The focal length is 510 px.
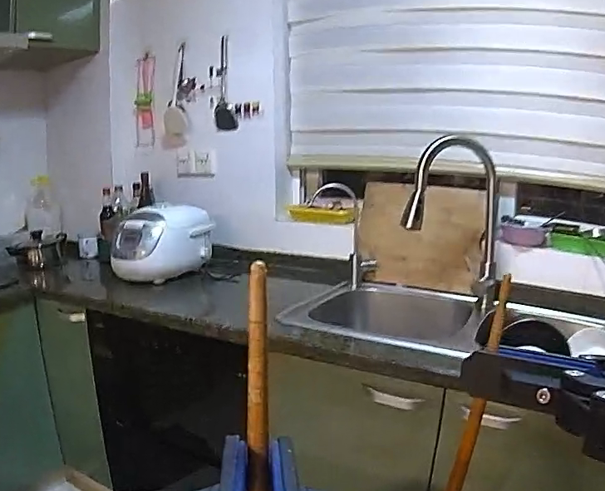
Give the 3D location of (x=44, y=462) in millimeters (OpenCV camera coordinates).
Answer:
(-920, 752, 1538)

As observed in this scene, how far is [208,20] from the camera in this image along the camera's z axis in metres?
1.69

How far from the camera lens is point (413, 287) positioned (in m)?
1.40

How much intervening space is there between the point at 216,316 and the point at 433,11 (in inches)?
42.57

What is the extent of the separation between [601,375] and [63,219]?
87.11 inches

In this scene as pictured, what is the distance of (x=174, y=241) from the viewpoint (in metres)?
1.45

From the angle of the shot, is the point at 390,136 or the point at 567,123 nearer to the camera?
the point at 567,123

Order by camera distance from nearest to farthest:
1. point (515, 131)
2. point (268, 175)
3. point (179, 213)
1. point (515, 131)
2. point (179, 213)
3. point (268, 175)

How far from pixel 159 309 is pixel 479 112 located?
3.374 ft

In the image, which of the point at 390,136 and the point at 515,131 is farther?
the point at 390,136

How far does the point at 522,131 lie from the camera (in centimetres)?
132.9

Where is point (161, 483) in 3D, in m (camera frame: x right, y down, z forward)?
(-0.409, 0.692, 1.340)

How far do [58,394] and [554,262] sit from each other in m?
1.59

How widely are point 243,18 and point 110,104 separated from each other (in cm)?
62.5

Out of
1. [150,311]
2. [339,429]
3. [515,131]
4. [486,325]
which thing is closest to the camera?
[339,429]

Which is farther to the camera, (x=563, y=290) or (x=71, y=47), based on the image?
(x=71, y=47)

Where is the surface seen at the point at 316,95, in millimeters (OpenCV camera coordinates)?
(50, -490, 1617)

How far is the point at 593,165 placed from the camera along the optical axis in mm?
1241

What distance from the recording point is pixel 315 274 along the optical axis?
155.3 cm

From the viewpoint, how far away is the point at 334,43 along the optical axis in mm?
1557

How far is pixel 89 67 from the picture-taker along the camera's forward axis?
74.37 inches

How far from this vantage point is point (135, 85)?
6.196ft

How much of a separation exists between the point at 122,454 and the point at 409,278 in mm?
1009
